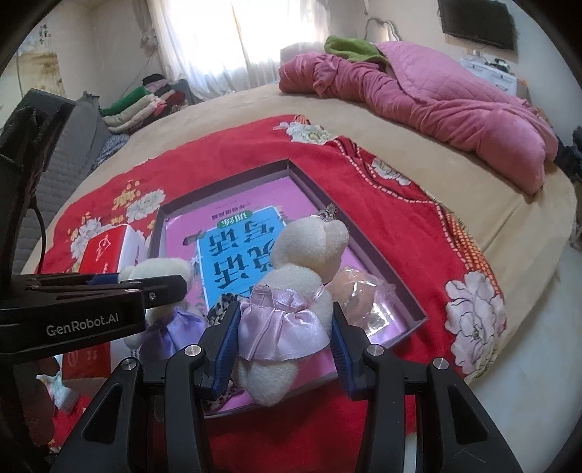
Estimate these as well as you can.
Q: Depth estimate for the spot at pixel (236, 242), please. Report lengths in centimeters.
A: 26.8 cm
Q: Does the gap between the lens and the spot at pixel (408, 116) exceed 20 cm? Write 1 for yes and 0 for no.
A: 1
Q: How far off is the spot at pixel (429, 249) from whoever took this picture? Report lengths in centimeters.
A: 21.1 cm
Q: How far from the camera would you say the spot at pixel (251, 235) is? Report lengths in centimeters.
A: 27.1 cm
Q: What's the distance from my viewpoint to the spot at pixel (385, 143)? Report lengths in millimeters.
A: 419 mm
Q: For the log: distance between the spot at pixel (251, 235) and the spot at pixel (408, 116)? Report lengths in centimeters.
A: 52.5 cm
